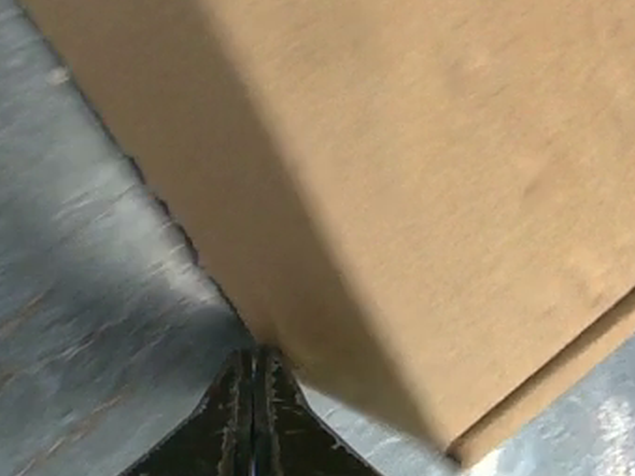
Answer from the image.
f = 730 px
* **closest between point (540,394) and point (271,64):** point (271,64)
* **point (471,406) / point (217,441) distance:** 0.04 metres
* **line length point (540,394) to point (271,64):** 0.07 metres
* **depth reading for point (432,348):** 0.10 metres
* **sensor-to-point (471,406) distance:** 0.11 metres
